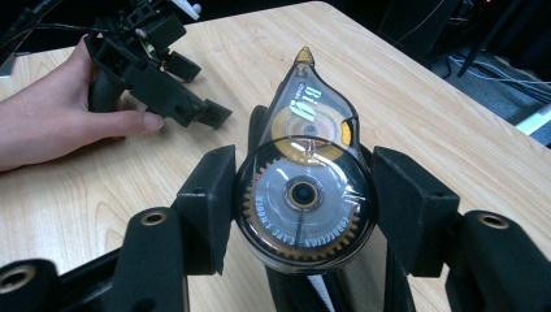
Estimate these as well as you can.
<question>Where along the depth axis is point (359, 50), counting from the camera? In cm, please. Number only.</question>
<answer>45.3</answer>
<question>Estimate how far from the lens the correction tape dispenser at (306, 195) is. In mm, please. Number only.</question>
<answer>87</answer>
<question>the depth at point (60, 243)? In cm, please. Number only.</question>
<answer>21.3</answer>
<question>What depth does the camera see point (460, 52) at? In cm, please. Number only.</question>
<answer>163.9</answer>
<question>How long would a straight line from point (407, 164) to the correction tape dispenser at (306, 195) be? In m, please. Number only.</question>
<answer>0.032</answer>
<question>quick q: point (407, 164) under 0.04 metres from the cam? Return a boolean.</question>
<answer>false</answer>
